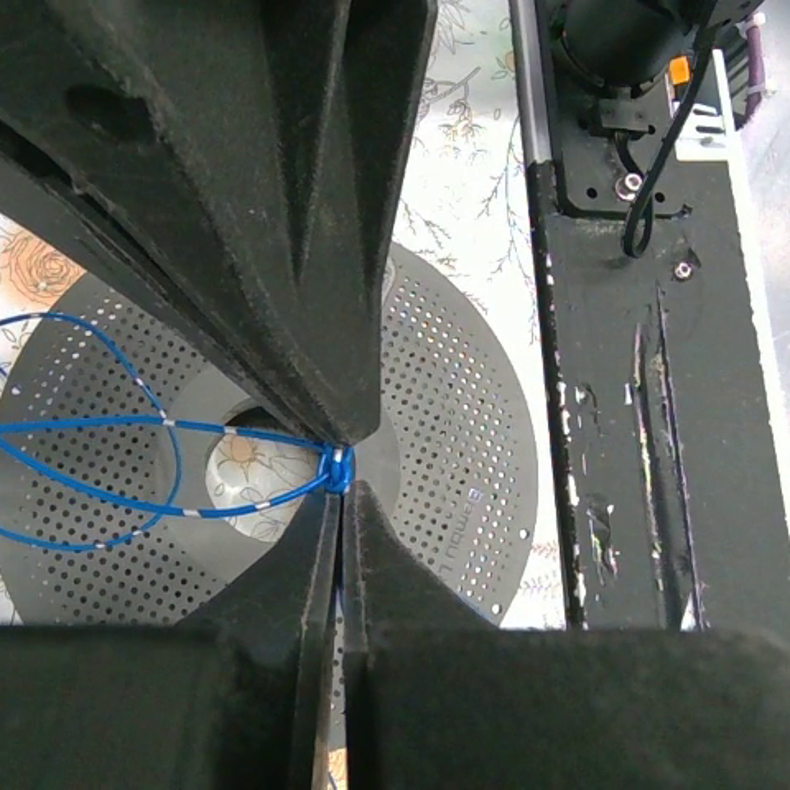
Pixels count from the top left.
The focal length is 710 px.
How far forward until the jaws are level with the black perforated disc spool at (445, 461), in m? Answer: 0.076
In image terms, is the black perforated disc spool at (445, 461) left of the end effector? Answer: no
